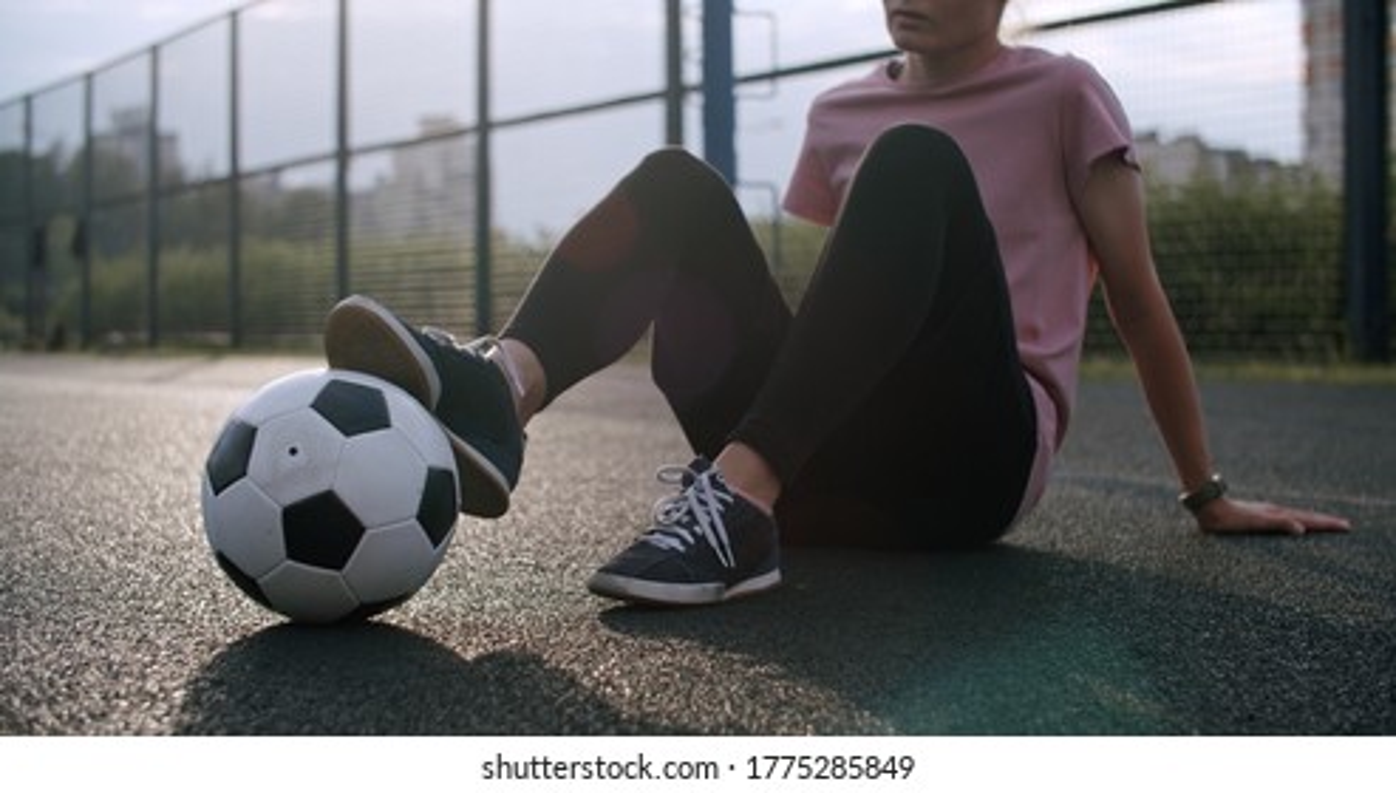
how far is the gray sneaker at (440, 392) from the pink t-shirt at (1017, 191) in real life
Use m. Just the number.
0.67
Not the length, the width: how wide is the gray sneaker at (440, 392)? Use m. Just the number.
0.09
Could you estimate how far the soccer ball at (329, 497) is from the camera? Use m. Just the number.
1.98
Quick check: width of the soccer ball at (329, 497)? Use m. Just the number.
0.22
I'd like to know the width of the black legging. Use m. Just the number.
0.43
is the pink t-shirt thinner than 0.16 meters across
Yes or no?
No.
